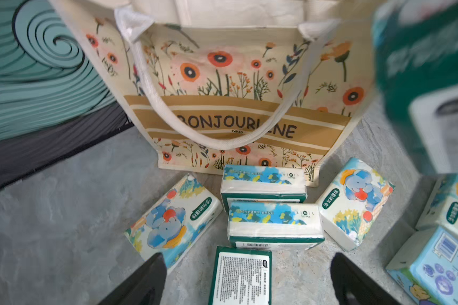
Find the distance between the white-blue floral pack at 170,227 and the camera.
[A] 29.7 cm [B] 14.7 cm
[A]
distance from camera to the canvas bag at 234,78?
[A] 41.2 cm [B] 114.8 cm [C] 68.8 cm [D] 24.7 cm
[D]
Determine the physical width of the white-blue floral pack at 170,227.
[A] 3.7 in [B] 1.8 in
[A]
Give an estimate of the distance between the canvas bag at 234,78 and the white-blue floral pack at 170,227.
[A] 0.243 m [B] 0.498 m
[A]
